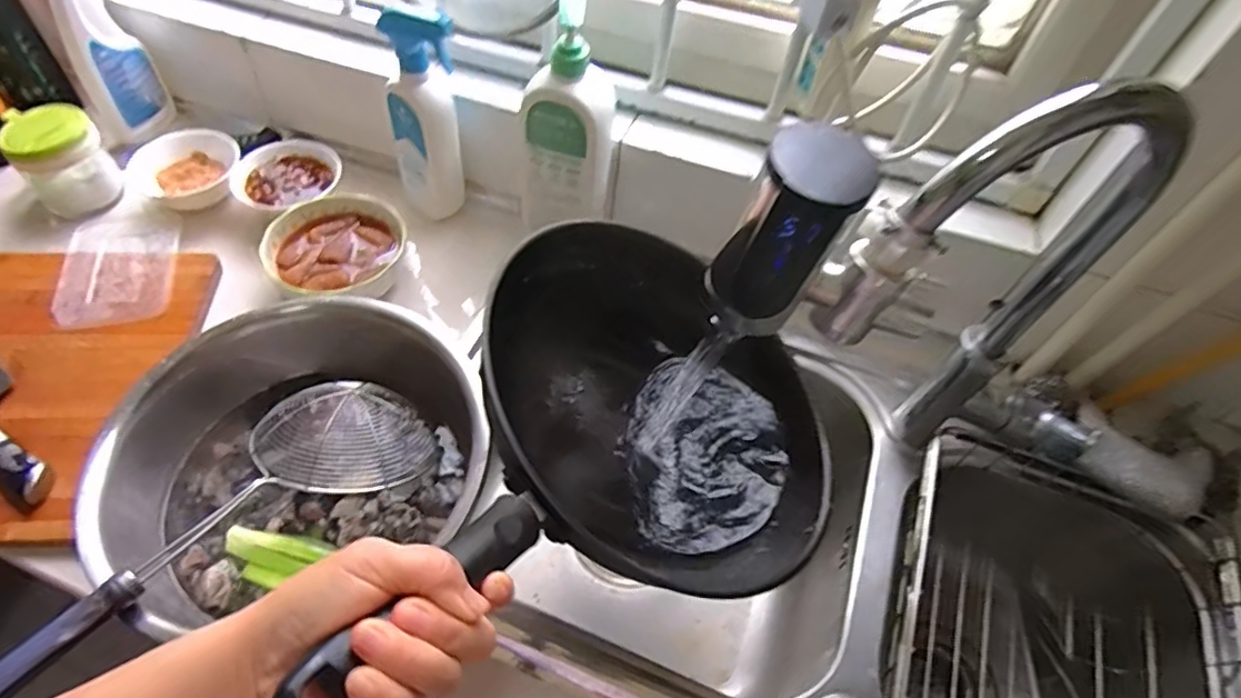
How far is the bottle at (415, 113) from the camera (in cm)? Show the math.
Opposite edges: (413, 7), (431, 220)
True size ≈ 23.7 cm
Size in the image = sqrt((431 - 413)^2 + (220 - 7)^2) = 214 px
Focal length ≈ 640 px
Distance from the camera = focal length * true size / size in the image = 640 * 23.7 / 214 = 70.9 cm
